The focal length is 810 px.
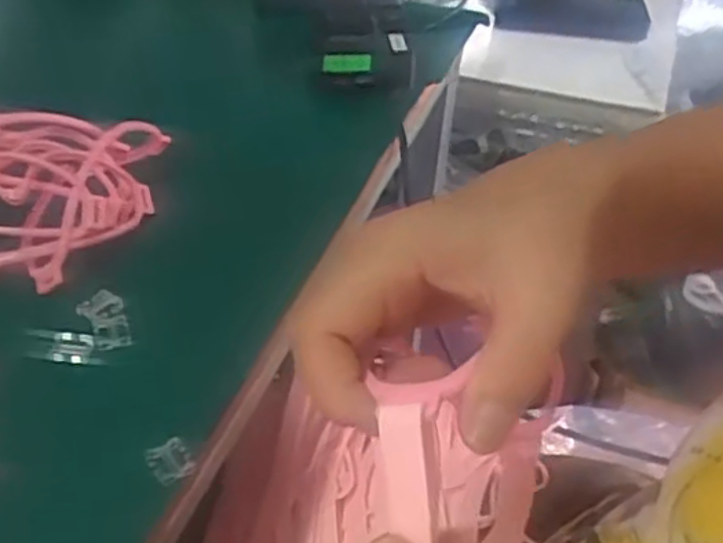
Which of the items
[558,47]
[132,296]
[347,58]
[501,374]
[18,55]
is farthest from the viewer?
[558,47]

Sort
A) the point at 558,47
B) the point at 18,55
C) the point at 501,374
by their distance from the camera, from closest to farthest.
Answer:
the point at 501,374 → the point at 18,55 → the point at 558,47

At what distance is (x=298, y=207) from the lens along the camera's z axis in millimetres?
577

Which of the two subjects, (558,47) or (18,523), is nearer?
(18,523)

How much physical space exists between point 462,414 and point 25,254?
28.4 centimetres

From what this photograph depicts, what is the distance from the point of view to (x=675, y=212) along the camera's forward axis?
0.349 meters

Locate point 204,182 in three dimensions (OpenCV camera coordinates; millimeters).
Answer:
(-107, -60, 548)

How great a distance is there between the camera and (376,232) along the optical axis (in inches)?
10.09

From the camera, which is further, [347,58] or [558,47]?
[558,47]

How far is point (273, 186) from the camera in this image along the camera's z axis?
1.854 ft

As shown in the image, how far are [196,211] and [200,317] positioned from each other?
73 millimetres

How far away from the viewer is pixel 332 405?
0.778ft

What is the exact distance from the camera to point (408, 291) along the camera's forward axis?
24.6cm

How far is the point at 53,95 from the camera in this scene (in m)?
0.691

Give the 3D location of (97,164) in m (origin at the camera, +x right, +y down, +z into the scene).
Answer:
(-0.151, -0.060, 0.457)

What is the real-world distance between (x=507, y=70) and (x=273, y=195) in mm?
350

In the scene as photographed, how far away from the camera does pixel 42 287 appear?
0.421 metres

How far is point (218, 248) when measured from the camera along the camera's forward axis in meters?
0.561

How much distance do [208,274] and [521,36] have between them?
48.7cm

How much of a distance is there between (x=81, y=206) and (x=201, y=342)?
14.9 centimetres

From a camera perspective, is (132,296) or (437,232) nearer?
(437,232)

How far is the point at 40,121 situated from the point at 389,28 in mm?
274

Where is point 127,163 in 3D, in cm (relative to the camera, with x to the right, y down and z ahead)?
(-15.1, -6.9, 51.8)
